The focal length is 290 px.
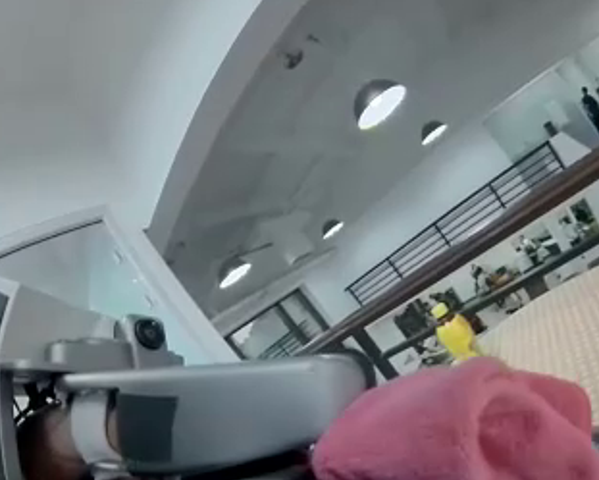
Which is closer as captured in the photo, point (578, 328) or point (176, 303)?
point (578, 328)

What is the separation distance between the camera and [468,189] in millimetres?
5874

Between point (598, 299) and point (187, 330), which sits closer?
point (598, 299)

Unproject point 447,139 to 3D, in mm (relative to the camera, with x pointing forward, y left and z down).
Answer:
(5943, -3075, -2308)

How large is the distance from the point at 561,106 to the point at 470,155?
2.385 metres

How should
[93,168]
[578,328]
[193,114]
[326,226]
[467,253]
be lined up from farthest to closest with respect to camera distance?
[326,226]
[93,168]
[193,114]
[467,253]
[578,328]

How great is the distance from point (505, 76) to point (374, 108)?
4.540 m

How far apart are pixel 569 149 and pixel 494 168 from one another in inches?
64.17

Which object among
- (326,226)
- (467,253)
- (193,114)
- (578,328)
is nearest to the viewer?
(578,328)

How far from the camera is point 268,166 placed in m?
5.166

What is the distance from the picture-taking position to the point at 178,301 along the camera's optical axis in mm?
1723

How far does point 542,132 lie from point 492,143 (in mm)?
1215

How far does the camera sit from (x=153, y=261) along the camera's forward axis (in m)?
1.816

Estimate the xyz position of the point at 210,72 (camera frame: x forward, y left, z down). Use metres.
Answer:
(1.442, 0.444, -0.838)

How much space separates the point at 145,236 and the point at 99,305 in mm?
535

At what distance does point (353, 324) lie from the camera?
1282 mm

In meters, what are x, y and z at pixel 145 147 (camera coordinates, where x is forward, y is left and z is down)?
(1.883, 0.989, -0.627)

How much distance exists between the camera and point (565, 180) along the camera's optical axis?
0.697m

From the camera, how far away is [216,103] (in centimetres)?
158.2

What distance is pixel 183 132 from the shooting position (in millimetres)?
1623

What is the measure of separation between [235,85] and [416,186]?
568.2 cm

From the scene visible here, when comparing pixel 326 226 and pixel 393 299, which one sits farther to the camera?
pixel 326 226

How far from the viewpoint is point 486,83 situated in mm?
5082
